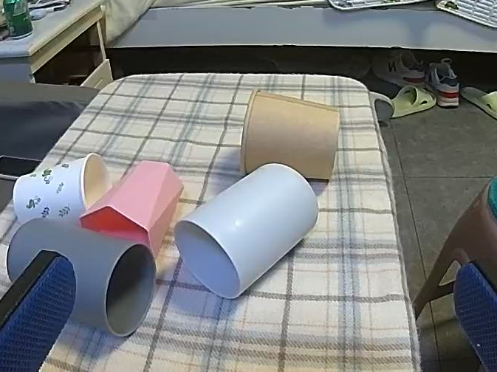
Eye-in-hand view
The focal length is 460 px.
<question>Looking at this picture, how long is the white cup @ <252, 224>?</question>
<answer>11.6 cm</answer>
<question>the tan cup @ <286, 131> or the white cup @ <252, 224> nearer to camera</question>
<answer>the white cup</answer>
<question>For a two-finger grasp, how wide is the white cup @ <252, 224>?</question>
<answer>6.7 cm</answer>
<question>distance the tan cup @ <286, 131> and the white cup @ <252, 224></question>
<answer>12.3 cm</answer>
